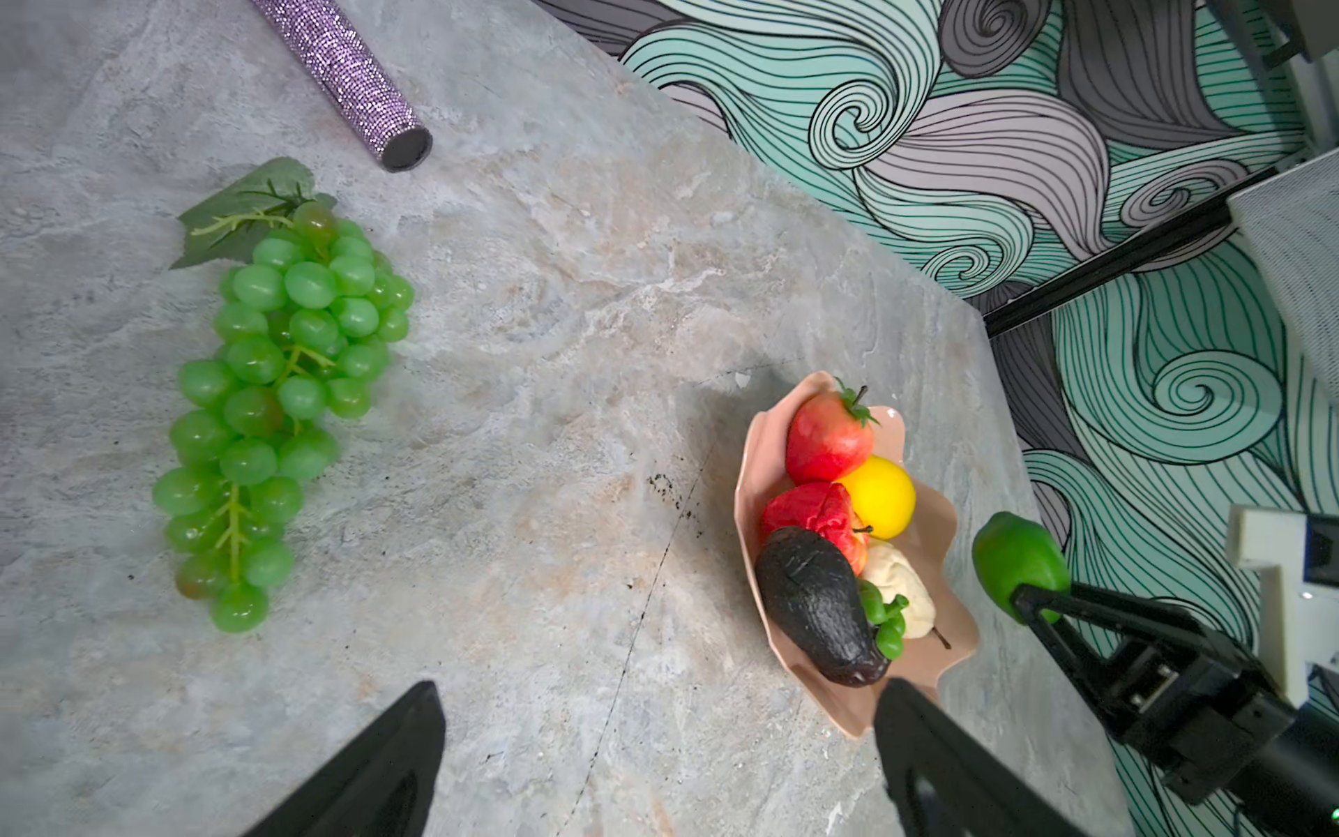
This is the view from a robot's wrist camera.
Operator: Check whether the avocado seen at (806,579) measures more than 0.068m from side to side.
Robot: Nope.
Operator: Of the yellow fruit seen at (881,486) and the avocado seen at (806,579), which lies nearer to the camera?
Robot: The avocado.
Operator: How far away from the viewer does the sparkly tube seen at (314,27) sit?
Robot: About 0.28m.
